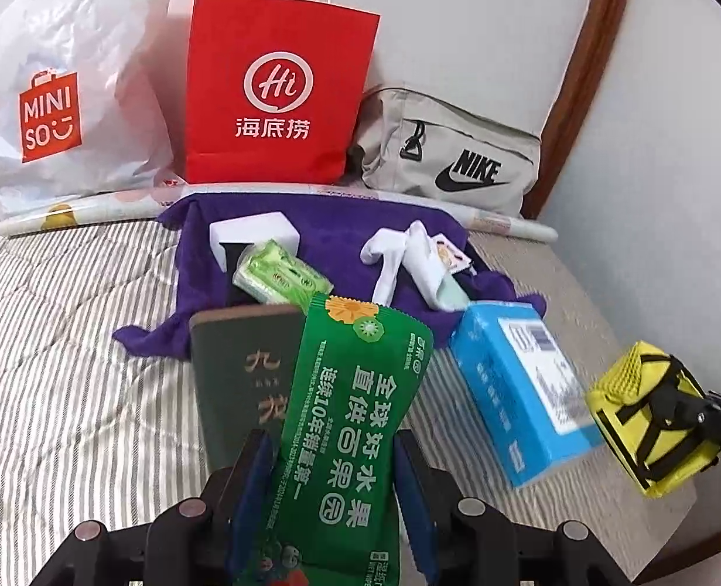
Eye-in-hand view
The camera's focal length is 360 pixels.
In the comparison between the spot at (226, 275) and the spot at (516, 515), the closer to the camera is the spot at (516, 515).
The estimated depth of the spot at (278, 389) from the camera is 18.9 centimetres.
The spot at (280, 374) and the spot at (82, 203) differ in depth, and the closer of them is the spot at (280, 374).
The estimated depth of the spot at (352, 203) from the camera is 44.2 centimetres.
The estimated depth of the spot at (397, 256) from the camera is 33.2 centimetres.
